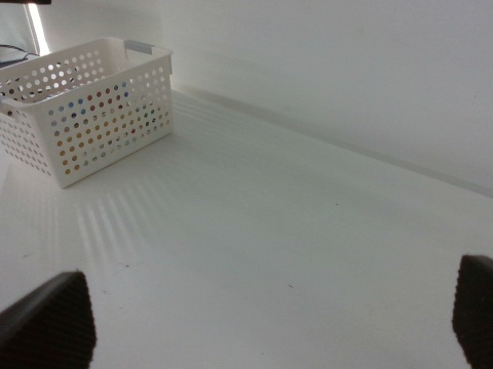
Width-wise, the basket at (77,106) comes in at 10.9 inches.
